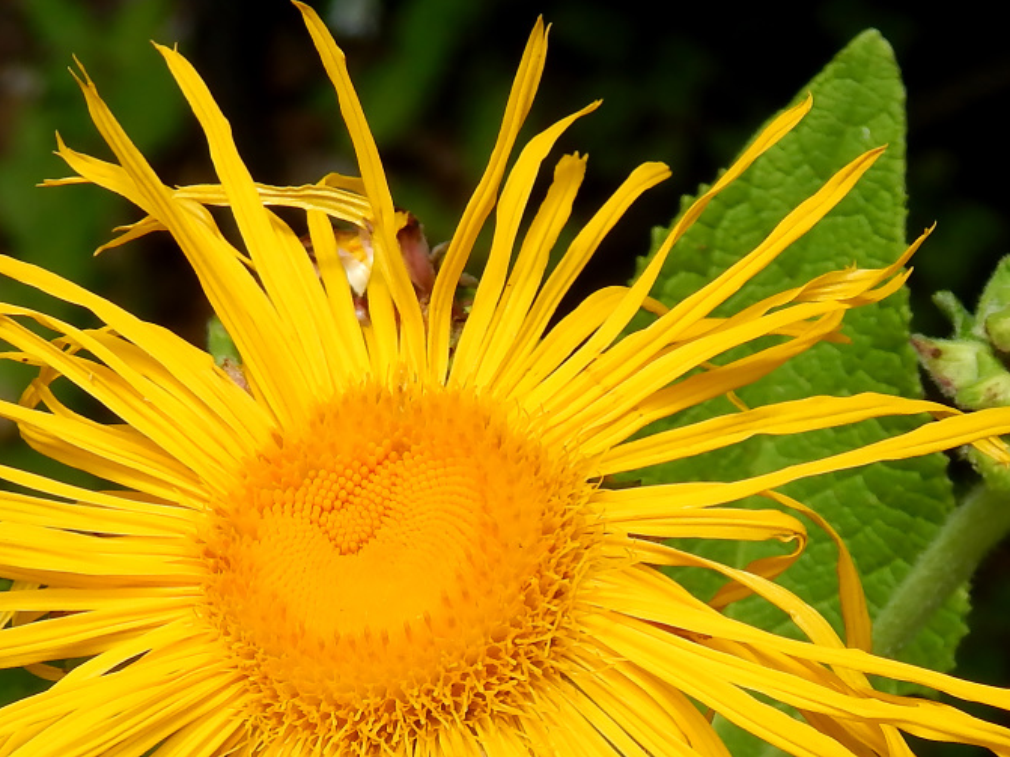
Can you estimate how wide the orange flower center actually is? (in centimeters)
2.3 cm
Find the depth of the green stem at column 908, row 611. (in centimeters)
18.3 cm
Distance between the green stem at column 908, row 611 and the orange flower center at column 399, row 565 please
(in centimeters)
3.3 cm
